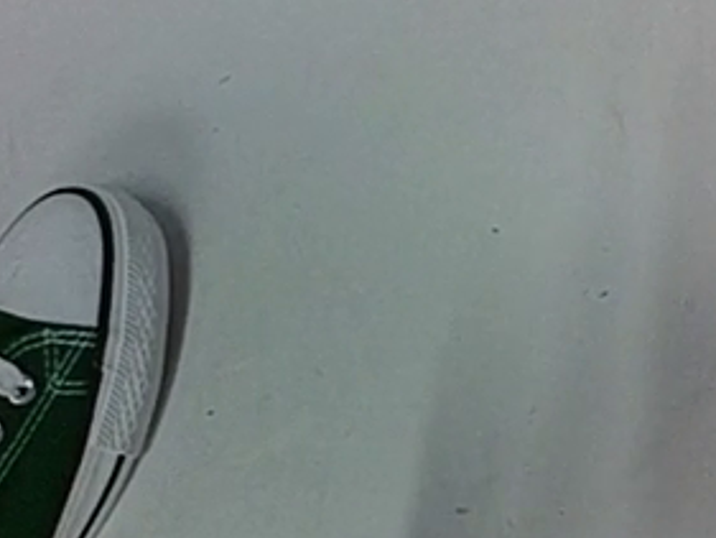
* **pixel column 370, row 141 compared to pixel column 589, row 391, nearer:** Pixel column 589, row 391
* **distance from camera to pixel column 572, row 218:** 27.5 cm
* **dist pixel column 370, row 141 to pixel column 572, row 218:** 7.9 cm
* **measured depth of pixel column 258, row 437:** 27.9 cm
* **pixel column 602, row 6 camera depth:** 30.5 cm
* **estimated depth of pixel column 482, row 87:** 30.7 cm
